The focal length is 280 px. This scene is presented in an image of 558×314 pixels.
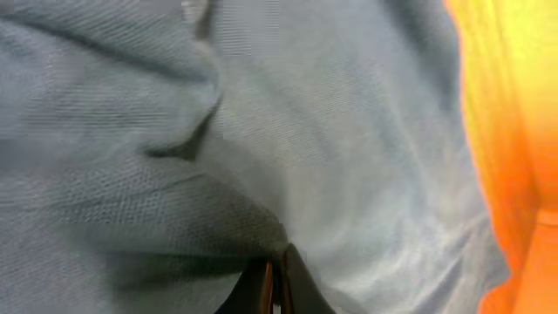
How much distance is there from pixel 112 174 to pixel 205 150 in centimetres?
3.4

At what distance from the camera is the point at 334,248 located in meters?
0.170

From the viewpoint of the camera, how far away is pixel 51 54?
7.4 centimetres

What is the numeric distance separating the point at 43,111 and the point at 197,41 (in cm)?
4.9

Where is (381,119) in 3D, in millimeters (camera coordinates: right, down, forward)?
(66, -25, 185)

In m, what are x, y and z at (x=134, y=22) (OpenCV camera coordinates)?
(-0.042, -0.039, 0.081)

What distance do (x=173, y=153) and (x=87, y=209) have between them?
0.103 ft

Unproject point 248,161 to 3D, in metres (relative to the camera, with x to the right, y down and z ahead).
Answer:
(-0.014, 0.002, 0.124)

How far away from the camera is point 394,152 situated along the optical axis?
201mm

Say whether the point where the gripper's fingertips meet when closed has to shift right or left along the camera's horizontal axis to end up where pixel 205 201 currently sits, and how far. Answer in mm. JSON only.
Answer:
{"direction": "left", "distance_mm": 28}

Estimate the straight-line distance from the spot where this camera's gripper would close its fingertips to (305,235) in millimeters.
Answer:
60

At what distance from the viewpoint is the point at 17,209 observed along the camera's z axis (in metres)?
0.075

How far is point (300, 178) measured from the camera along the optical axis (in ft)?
0.480

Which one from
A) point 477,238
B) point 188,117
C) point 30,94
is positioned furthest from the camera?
point 477,238

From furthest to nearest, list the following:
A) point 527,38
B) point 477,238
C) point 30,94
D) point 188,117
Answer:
point 477,238, point 527,38, point 188,117, point 30,94

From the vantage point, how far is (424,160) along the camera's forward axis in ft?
0.758

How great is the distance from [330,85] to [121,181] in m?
0.110

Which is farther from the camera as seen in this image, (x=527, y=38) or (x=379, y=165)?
(x=527, y=38)

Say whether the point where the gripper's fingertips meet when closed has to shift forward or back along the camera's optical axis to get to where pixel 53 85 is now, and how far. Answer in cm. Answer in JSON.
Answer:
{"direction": "back", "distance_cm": 2.1}

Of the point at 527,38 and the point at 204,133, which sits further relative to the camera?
the point at 527,38

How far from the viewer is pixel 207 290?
11.5 cm

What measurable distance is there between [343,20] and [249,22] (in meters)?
0.059

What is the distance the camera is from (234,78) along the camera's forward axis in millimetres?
114

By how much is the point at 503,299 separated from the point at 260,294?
622 mm

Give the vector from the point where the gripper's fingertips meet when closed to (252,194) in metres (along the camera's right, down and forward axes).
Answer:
(-0.011, -0.017, 0.033)

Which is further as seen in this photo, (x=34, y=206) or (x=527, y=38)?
(x=527, y=38)

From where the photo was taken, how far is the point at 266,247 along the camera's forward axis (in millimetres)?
125
